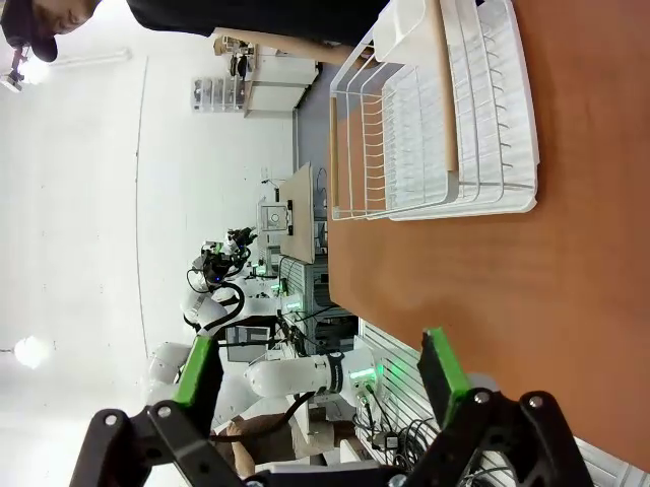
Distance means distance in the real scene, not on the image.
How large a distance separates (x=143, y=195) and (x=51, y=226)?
1.61 m

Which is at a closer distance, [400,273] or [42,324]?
[400,273]

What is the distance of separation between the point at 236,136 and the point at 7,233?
4140 mm

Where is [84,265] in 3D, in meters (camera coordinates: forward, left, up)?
(4.760, 3.654, -0.217)

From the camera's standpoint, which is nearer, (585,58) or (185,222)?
(585,58)

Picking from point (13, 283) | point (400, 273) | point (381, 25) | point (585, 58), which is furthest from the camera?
point (13, 283)

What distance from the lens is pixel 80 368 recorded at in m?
4.68

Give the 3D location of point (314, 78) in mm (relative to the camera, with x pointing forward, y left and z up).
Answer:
(5221, 172, 2643)

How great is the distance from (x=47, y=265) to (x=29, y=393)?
2.18 meters

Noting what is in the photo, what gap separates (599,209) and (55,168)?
20.608 ft

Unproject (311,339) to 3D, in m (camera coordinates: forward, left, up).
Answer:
(2.194, 0.087, -0.538)

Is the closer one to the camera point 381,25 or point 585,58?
point 585,58

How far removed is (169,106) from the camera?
523.3 cm

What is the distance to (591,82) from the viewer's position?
11.84 inches

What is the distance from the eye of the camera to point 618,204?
290 mm

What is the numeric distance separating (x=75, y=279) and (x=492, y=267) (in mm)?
5848

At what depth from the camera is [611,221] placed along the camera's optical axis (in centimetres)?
29.9

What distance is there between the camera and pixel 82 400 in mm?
4652

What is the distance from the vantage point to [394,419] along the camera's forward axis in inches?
39.09

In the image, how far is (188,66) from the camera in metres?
5.31

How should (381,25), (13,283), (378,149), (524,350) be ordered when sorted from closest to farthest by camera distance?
(524,350) < (381,25) < (378,149) < (13,283)

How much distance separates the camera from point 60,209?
180.83 inches

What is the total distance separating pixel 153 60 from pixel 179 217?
8.967ft
